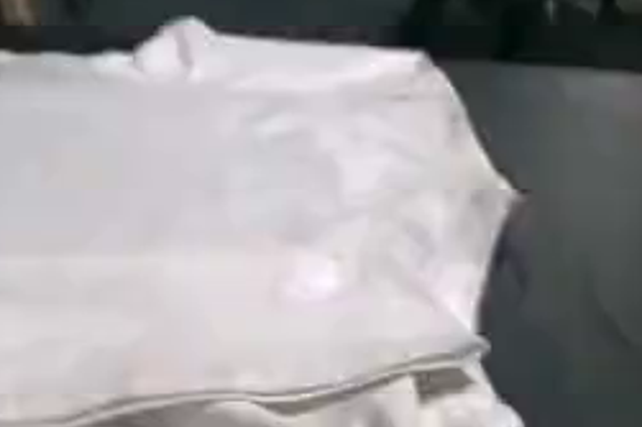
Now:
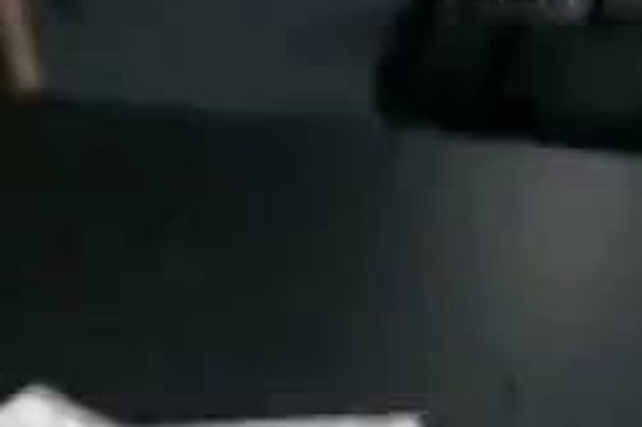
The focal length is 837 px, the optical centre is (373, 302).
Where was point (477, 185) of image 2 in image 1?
[487, 97]
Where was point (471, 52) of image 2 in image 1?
[482, 35]
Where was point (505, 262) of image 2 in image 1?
[518, 160]
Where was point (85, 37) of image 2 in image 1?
hidden
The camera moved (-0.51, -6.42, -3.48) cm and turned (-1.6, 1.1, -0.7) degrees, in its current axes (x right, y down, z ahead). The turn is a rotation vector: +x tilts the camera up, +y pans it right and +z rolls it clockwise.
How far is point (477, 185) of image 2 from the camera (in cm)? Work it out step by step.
Same point in image 1: (487, 97)
Lens distortion: small
Corrected for the turn = (487, 97) rotated by (1.6, -1.1, 0.7) degrees = (474, 74)
Shift in y = 74 - 185 = -111 px
Pixels from centre = 74 - 302 = -228 px
Depth = (focal length × move down - pixels from centre × move ahead) / shift = (837 × (-6.42) - (-228) × (-3.48)) / (-111) = (-5373.54 - 793.44) / (-111) = -6166.98 / (-111) = 55.6 cm
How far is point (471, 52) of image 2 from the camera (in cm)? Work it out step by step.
Same point in image 1: (482, 35)
Lens distortion: small
Corrected for the turn = (482, 35) rotated by (1.6, -1.1, 0.7) degrees = (470, 11)
Shift in y = 11 - 52 = -41 px
Pixels from centre = 11 - 302 = -291 px
Depth = (focal length × move down - pixels from centre × move ahead) / shift = (837 × (-6.42) - (-291) × (-3.48)) / (-41) = (-5373.54 - 1012.68) / (-41) = -6386.22 / (-41) = 155.8 cm
